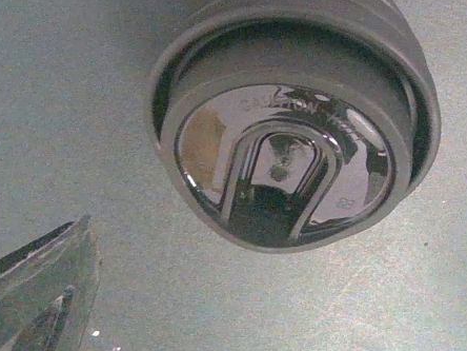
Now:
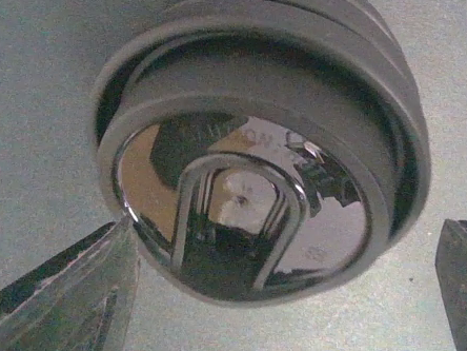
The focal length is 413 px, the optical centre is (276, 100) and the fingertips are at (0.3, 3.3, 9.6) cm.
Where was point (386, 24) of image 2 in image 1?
[398, 7]
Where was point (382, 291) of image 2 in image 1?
[399, 254]
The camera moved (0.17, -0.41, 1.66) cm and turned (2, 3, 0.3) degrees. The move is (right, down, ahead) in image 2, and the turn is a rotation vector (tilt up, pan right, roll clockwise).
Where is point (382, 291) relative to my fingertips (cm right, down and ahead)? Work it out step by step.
Match in image 1: (399, 254)
Lens distortion: small
Without the rotation = (399, 254) rotated by (-2, -3, -0.3) degrees = (378, 268)
Disparity in y = 268 - 291 = -23 px
Pixels from centre = 268 - 100 = 168 px
Depth = (focal length × move down - pixels from centre × move ahead) / disparity = (413 × (-0.41) - 168 × 1.66) / (-23) = (-169.33 - 278.88) / (-23) = -448.21 / (-23) = 19.5 cm
Right of the camera = (x - centre x) × depth / focal length = (382 - 276) × 19.5 / 413 = 5.0 cm
Down from the camera = (y - centre y) × depth / focal length = (291 - 100) × 19.5 / 413 = 9.0 cm
From the fingertips = (right, down, depth) - fingertips = (5.0, 9.0, 19.5) - (0.3, 3.3, 9.6) = (4.7, 5.7, 9.9) cm
Would the fingertips close on that exact spot? no
